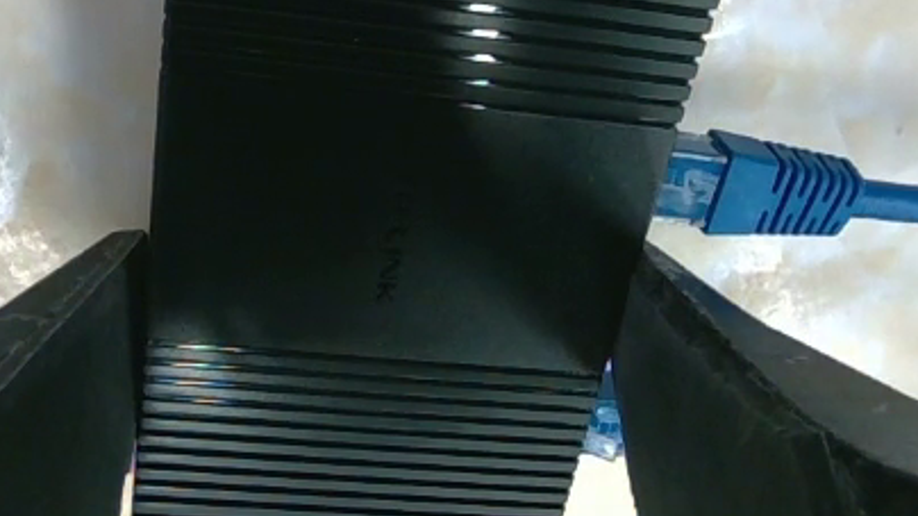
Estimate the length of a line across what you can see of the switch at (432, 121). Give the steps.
True size ≈ 6.4 cm
Edge pixels: (160, 101), (676, 140)
Size in the image = √((676 − 160)² + (140 − 101)²) = 517 px
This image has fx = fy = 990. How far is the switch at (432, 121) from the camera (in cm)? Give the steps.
Depth = focal length × true size / size in the image = 990 × 6.4 / 517 = 12.3 cm
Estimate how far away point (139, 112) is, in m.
0.147
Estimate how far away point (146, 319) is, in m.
0.130
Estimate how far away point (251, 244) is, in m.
0.126
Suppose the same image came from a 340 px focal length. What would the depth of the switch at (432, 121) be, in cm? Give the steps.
Depth = focal length × true size / size in the image = 340 × 6.4 / 517 = 4.2 cm
